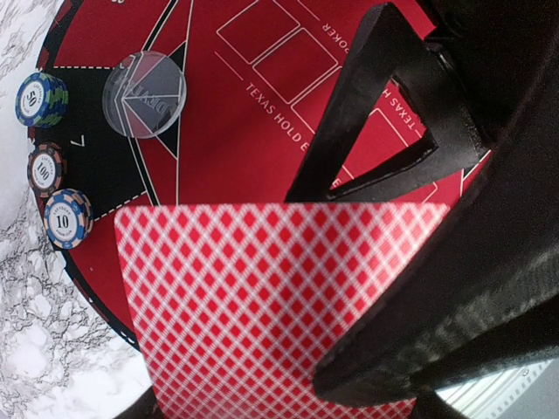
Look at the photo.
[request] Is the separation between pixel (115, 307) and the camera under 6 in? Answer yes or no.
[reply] no
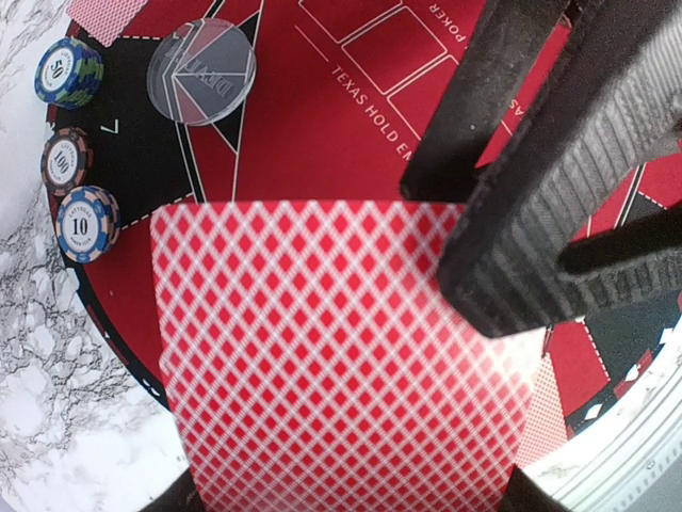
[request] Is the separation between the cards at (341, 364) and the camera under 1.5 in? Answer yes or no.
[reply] no
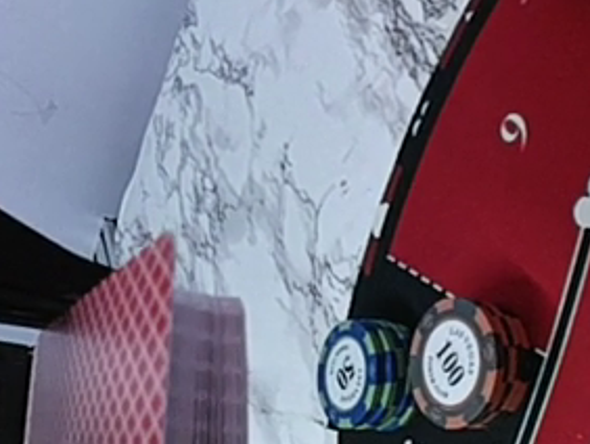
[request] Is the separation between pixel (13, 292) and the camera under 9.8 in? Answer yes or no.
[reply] yes
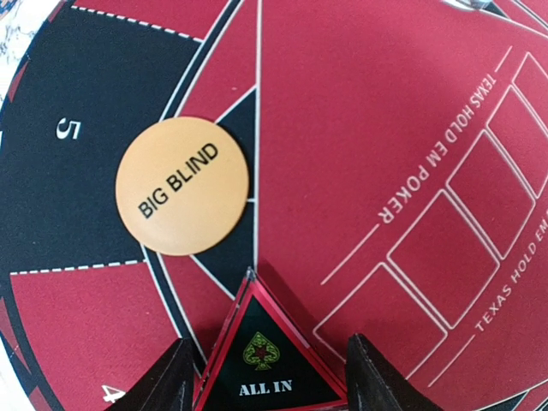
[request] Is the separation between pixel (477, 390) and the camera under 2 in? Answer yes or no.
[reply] no
